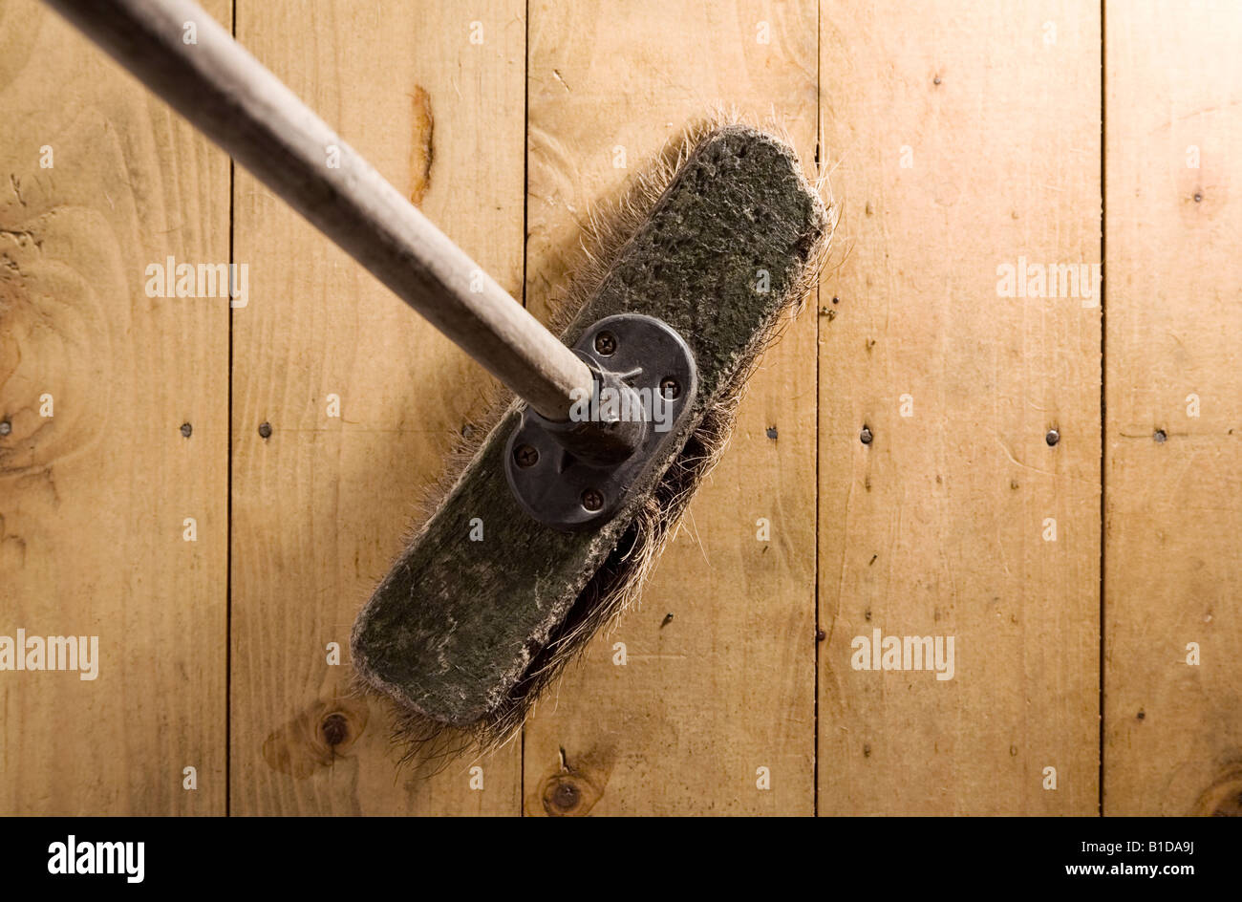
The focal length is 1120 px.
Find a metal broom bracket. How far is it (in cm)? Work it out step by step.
Pixel: (604, 425)
Edge pixels: (537, 520), (674, 331)
Size in pixels = √((674 - 537)² + (520 - 331)²) = 233 px
Physical size ≈ 9.3 cm
Depth = focal length · physical size / size in pixels = 1120 · 9.3 / 233 = 44.7 cm
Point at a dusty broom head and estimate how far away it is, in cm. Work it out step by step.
Pixel: (530, 570)
Edge pixels: (411, 744), (783, 143)
Size in pixels = √((783 - 411)² + (744 - 143)²) = 707 px
Physical size ≈ 28.8 cm
Depth = focal length · physical size / size in pixels = 1120 · 28.8 / 707 = 45.6 cm
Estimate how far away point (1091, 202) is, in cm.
52.4
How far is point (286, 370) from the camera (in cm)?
51.5
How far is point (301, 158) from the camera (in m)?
0.289
